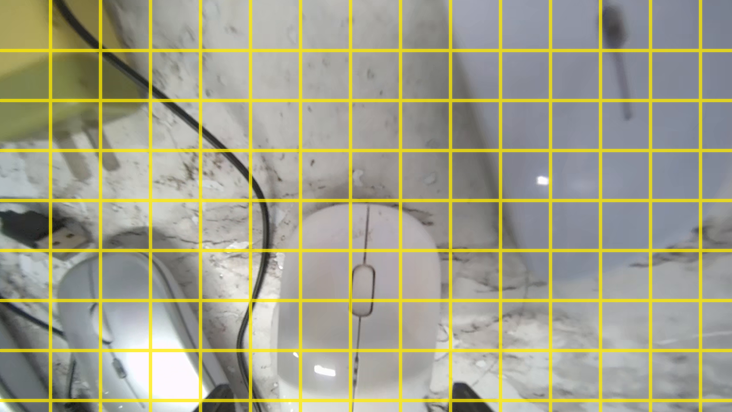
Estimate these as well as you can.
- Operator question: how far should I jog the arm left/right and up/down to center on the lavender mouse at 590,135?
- right 6.5cm, up 7.6cm
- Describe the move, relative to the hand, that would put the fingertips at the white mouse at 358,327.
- right 0.8cm, up 1.9cm, forward 1.2cm
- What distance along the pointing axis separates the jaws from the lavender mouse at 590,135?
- around 1.6cm
